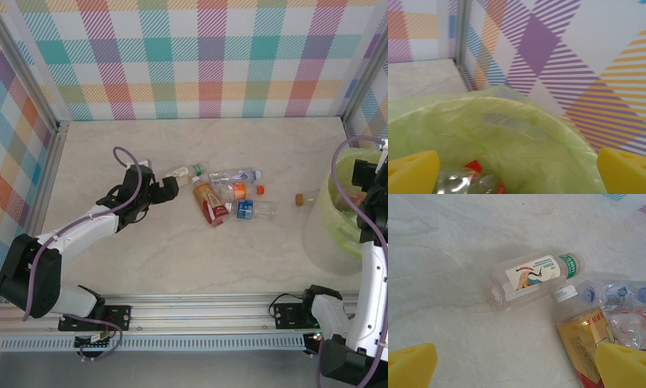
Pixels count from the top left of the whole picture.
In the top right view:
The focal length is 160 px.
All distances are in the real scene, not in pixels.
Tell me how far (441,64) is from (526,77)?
0.399 meters

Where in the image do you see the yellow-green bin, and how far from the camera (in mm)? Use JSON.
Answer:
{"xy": [521, 133], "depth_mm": 218}

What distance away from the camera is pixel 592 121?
24.2cm

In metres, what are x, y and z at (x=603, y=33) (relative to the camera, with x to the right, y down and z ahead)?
(0.114, -0.083, 0.203)

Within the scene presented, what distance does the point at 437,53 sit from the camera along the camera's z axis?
1.995 feet

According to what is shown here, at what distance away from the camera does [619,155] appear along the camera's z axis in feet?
0.252

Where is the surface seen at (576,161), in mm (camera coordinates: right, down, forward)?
(73, 76, 187)

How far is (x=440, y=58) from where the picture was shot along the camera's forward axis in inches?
24.62

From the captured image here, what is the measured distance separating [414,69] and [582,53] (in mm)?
544

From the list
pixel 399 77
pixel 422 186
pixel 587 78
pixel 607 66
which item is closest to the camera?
pixel 422 186

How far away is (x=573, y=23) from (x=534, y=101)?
0.553 feet

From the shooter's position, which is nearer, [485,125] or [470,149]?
[485,125]

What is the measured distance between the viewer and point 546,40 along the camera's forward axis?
11.15 inches

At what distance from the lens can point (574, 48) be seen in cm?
24.1

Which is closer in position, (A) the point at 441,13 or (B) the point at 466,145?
(B) the point at 466,145

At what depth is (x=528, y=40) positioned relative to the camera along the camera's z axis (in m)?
0.322

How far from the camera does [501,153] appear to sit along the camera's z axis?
0.841 feet

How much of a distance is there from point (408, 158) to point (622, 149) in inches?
9.63
